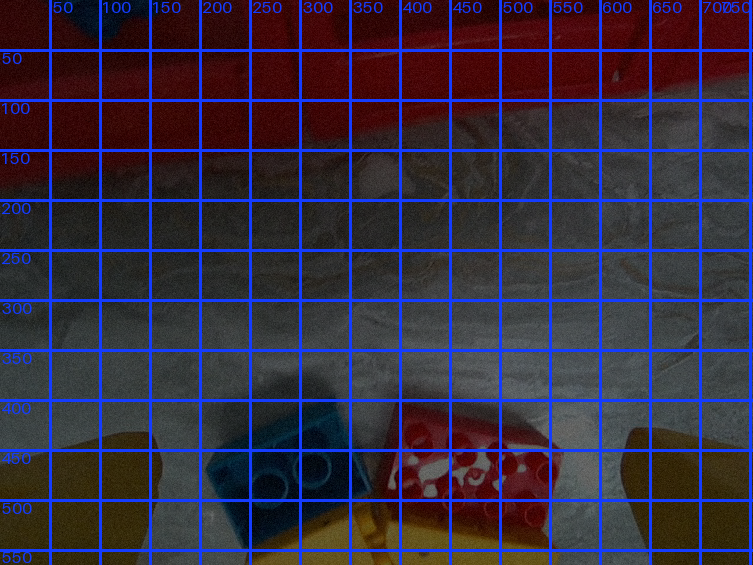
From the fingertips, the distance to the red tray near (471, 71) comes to 11 cm.
